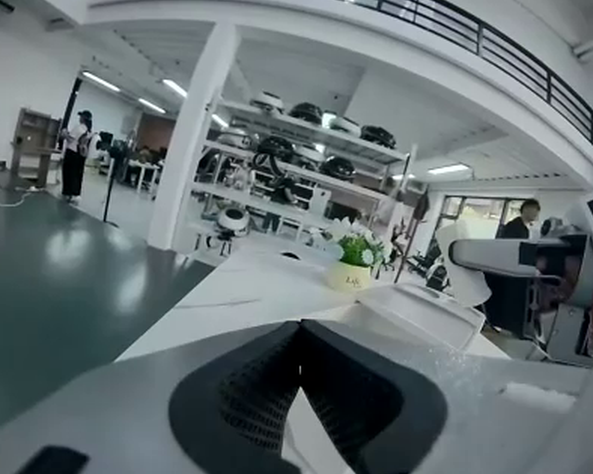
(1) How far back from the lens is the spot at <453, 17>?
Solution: Roughly 155.8 cm from the viewpoint.
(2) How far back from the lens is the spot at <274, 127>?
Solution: Roughly 230.7 cm from the viewpoint.
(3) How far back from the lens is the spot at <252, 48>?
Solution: Roughly 233.8 cm from the viewpoint.
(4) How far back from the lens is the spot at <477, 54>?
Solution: Roughly 162.3 cm from the viewpoint.
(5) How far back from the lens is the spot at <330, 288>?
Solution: Roughly 60.9 cm from the viewpoint.
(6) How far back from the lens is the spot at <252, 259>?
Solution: Roughly 66.6 cm from the viewpoint.
